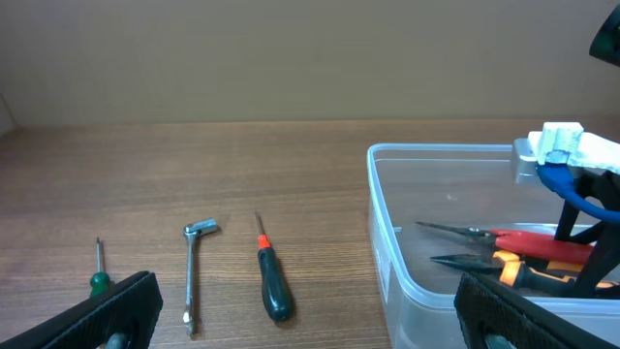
For horizontal centring in the image, the green-handled screwdriver at <100, 280> has to move to the right.
As seen in the photo, from the gripper the red-handled cutter at <530, 243> is off to the right.
In the image, the sideways direction toward the wrench at <201, 228> for the gripper is left.
